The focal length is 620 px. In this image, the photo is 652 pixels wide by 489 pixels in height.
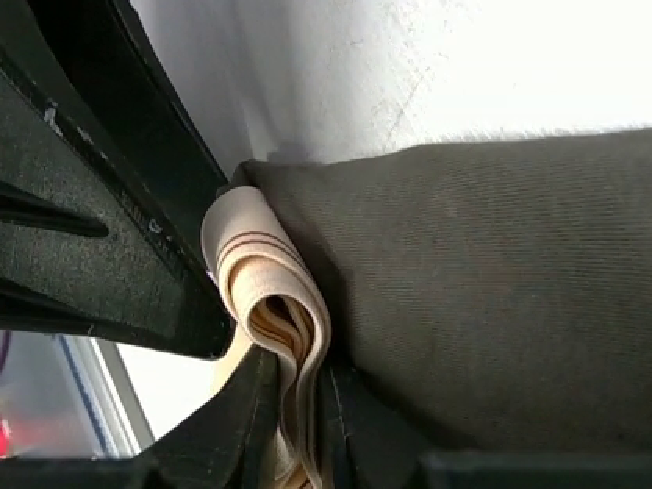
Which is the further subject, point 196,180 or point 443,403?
point 196,180

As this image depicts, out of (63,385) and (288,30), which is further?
(63,385)

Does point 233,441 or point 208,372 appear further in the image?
point 208,372

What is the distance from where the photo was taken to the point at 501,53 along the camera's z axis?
102 millimetres

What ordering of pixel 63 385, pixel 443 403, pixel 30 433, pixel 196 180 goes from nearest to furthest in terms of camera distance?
pixel 443 403 → pixel 196 180 → pixel 63 385 → pixel 30 433

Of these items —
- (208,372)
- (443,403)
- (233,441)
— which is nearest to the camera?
(233,441)

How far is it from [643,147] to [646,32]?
1.5 cm

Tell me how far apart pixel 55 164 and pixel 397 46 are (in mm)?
69

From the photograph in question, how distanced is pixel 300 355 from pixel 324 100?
0.187 ft

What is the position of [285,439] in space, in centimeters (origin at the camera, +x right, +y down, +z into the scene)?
(-0.8, 4.0, 12.4)

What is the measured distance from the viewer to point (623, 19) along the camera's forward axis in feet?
0.283

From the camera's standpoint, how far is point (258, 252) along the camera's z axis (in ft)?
0.391

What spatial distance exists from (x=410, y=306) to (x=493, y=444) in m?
0.028

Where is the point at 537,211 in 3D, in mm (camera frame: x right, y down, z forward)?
(34, -5, 99)

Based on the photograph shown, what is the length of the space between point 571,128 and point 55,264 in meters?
0.099

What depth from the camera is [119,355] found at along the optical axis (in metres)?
0.328

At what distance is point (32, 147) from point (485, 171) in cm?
8.3

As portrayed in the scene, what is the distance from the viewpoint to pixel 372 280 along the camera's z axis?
0.121 metres

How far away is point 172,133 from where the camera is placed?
0.161 metres

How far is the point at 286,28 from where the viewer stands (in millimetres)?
144

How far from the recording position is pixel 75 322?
126mm

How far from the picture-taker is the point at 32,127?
0.370ft

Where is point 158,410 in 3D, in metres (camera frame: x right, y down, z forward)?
(-0.077, 0.076, 0.276)
